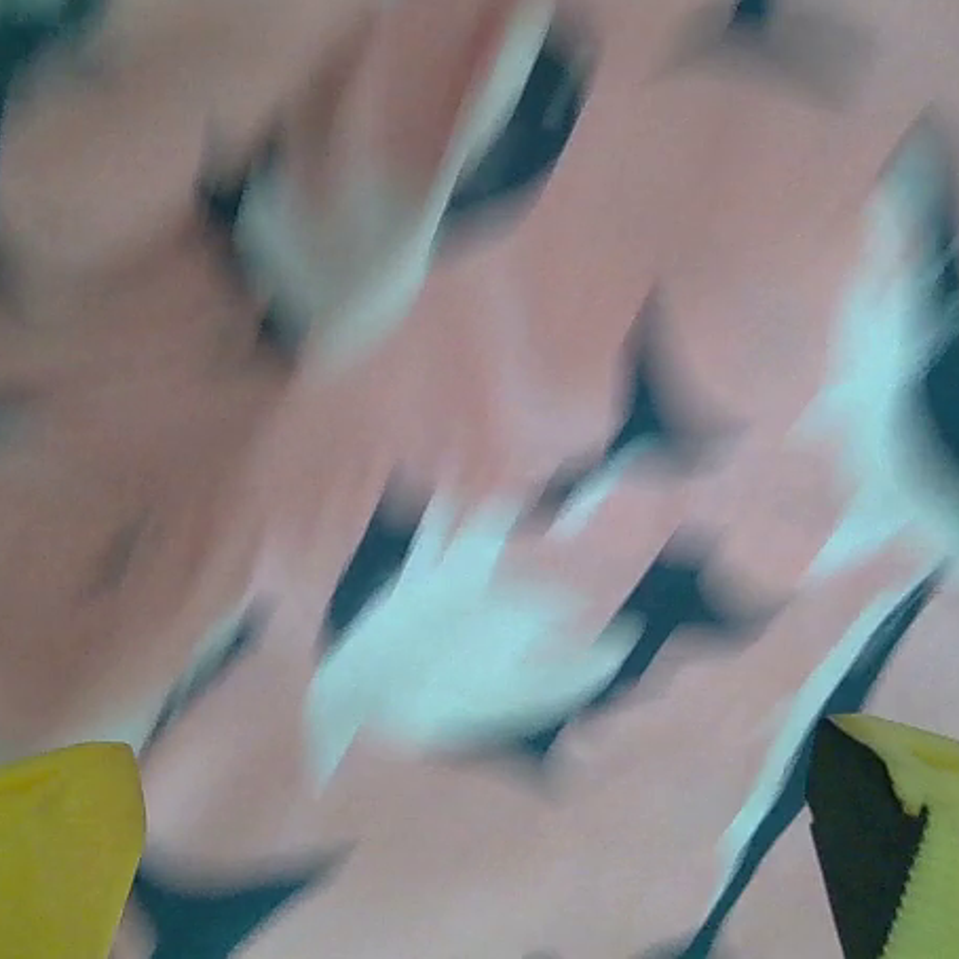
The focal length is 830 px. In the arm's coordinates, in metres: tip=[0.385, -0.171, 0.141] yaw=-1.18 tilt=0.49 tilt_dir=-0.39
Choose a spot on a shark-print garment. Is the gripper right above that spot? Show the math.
Shark-print garment: pixel (436, 393)
Going straight down, the gripper lands at: (303, 546)
Offset right in the picture ≈ 0.035 m
Offset up in the picture ≈ 0.038 m
Picture right, in the arm's axes = (cos(yaw), sin(yaw)) = (cos(-1.18), sin(-1.18)) = (0.381, -0.925)
Picture up, in the arm's axes = (-sin(yaw), cos(yaw)) = (0.925, 0.381)
Move = offset right × picture right + offset up × picture up = 0.035 × (0.381, -0.925) + 0.038 × (0.925, 0.381) = (0.048, -0.018) m
New position = tip + move = (0.385, -0.171) + (0.048, -0.018) = (0.433, -0.189) m
Length of the move = √(0.048² + (-0.018)²) = 0.051 m
Lined up (within 0.02 m)? 0.051 ≥ 0.02, so no
